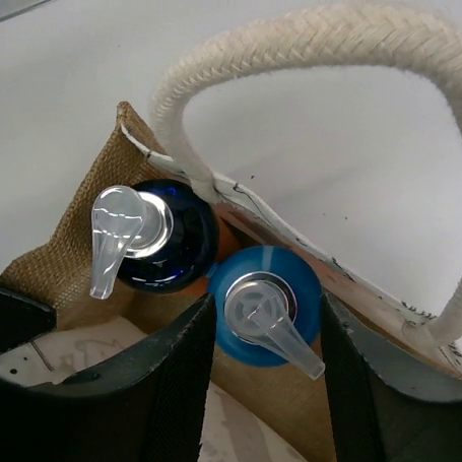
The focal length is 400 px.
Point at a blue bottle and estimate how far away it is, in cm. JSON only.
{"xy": [266, 288], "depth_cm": 15.1}
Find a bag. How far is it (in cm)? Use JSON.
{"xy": [401, 38], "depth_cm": 6.1}
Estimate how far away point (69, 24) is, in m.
0.346
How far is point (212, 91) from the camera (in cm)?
33.6
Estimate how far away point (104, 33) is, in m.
0.345
